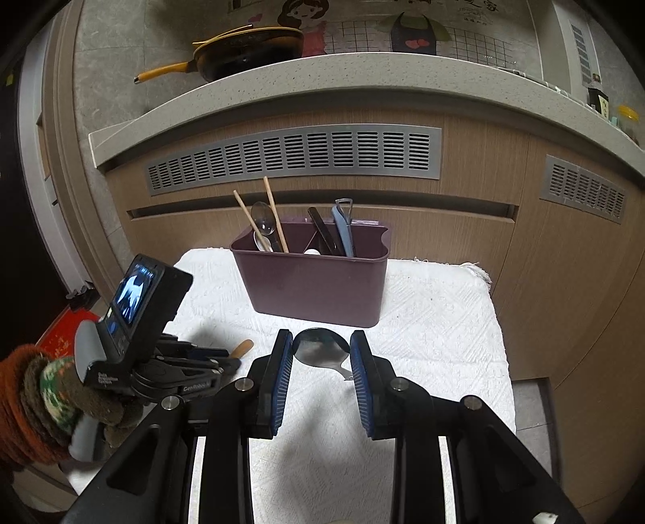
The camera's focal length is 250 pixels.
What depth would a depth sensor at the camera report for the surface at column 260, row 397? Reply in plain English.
The surface at column 260, row 397 sits about 75 mm away.
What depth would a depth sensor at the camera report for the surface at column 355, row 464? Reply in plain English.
The surface at column 355, row 464 sits about 170 mm away.
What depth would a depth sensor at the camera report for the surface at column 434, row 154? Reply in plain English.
The surface at column 434, row 154 sits about 304 mm away.
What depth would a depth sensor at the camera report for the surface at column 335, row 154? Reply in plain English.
The surface at column 335, row 154 sits about 341 mm away.
